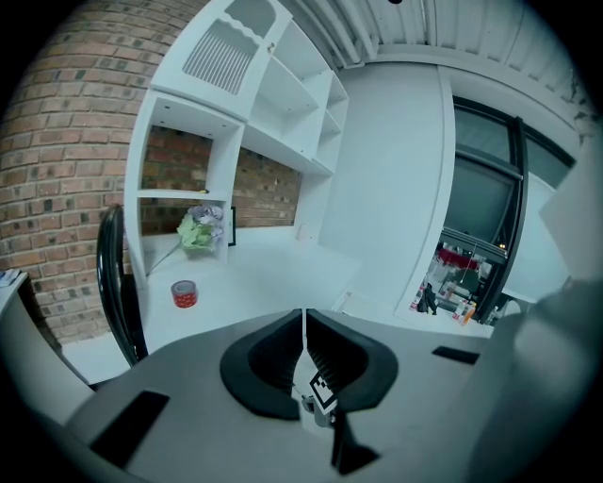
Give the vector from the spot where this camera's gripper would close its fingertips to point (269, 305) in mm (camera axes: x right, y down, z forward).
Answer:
(-99, 125, 250)

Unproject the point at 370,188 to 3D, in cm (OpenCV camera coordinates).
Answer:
(53.5, -40.9, 103.9)

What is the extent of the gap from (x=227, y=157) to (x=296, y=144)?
0.449m

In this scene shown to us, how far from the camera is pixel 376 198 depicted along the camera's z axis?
3.373 feet

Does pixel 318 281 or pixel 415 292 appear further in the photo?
pixel 415 292

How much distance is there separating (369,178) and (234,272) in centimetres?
113.1

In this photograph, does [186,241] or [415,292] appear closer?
[186,241]

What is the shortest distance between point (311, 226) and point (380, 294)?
2.707 ft

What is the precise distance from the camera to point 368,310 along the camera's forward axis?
3.497ft

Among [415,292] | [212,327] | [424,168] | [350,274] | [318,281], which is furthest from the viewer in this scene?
[415,292]

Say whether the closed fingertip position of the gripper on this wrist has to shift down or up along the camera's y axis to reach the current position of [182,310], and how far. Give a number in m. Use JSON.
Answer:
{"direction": "down", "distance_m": 0.112}

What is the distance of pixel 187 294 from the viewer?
0.262 metres

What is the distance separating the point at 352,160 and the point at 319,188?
427 millimetres

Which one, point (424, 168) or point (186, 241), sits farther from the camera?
point (424, 168)

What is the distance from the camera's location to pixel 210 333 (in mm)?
65

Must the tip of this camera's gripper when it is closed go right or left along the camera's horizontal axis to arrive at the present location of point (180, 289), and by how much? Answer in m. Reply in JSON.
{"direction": "left", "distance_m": 0.300}

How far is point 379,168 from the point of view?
980mm

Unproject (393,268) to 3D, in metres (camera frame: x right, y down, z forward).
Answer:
(0.718, 0.232, 1.020)

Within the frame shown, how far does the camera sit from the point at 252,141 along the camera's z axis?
0.515m

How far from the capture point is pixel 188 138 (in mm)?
432

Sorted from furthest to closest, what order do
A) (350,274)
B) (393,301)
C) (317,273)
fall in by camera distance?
1. (393,301)
2. (350,274)
3. (317,273)

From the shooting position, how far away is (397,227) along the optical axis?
0.976 meters

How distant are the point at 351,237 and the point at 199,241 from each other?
106.7 cm

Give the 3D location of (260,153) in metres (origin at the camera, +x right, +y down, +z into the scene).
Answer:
(-0.232, -0.466, 0.685)

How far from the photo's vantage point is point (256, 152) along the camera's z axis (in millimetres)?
676

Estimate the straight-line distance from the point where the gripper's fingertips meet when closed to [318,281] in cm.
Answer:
45.2

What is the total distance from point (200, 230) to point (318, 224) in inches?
30.79
